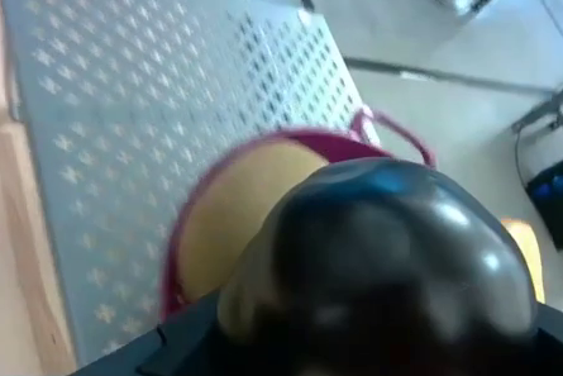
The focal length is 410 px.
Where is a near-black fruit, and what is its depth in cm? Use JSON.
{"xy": [381, 304], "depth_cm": 6.7}
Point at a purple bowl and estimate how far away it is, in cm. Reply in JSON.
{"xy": [197, 241], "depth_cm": 12.1}
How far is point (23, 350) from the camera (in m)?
0.255
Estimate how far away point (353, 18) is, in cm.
223.1
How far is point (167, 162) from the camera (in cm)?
21.0
